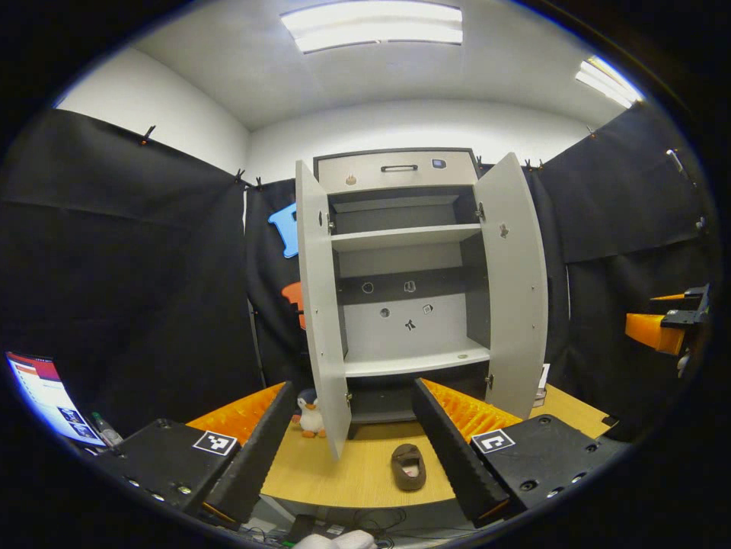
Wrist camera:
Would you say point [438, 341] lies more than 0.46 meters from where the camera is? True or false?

True.

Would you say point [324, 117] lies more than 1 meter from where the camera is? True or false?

True.

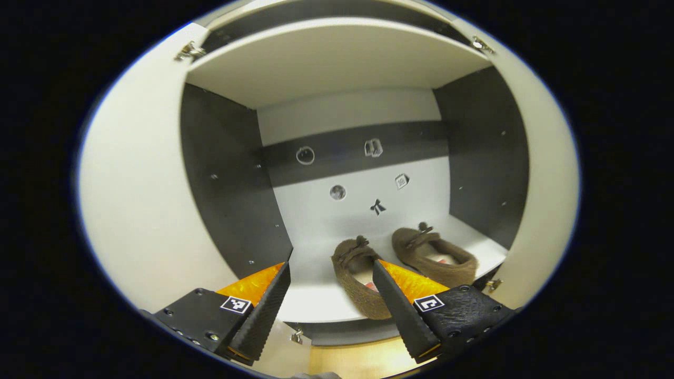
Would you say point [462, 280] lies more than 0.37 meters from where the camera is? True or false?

False.

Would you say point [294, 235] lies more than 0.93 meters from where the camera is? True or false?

False.

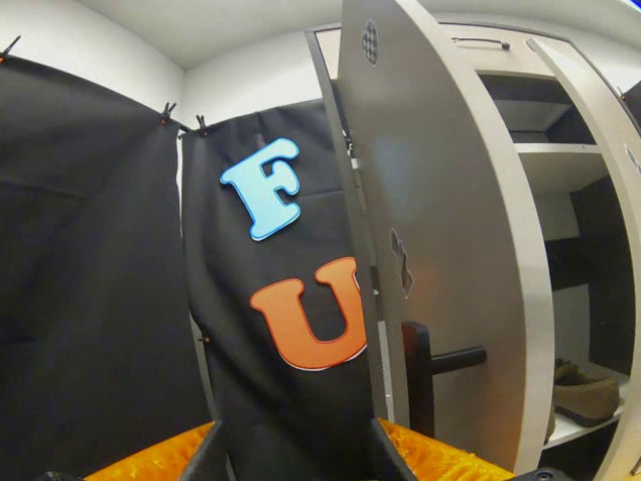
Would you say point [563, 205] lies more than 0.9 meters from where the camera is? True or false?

False.

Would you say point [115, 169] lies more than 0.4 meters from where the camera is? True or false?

True.

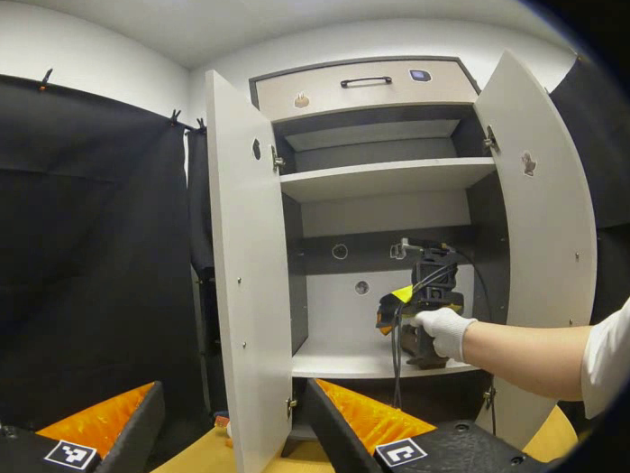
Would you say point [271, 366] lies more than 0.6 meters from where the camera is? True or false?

False.

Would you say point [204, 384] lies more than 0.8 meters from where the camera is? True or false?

True.

